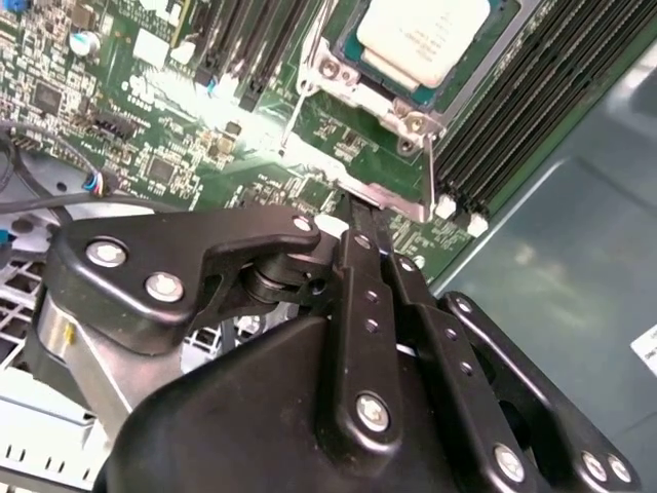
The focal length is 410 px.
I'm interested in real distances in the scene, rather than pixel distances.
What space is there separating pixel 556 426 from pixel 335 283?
0.191 feet

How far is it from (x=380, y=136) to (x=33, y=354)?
16.2cm

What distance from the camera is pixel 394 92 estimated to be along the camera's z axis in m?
0.181

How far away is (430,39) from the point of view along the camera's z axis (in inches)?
6.52

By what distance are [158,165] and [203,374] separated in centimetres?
16.9

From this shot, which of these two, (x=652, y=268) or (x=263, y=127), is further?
(x=263, y=127)

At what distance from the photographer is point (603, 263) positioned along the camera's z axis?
0.150m

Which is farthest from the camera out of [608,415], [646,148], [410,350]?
[646,148]

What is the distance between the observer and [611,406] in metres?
0.125

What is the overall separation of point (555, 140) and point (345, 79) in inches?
4.16

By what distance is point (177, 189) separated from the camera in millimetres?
213

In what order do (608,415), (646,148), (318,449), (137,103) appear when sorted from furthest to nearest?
(137,103), (646,148), (608,415), (318,449)

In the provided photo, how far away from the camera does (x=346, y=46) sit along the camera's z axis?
0.170 m

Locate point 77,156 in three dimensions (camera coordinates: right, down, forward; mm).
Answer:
(-126, -45, 205)

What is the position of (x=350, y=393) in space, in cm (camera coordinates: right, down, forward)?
(0.4, 2.3, 6.3)

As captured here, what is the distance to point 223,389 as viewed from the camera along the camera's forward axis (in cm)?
6.1

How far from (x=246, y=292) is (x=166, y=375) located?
4.2 cm

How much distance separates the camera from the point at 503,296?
189 mm

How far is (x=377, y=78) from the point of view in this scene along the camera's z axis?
0.583 ft

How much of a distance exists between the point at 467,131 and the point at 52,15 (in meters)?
0.189

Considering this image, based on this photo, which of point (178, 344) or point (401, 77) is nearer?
point (178, 344)

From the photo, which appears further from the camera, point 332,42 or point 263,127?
point 263,127

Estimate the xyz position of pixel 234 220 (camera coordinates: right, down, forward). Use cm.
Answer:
(-2.3, -0.6, 10.0)
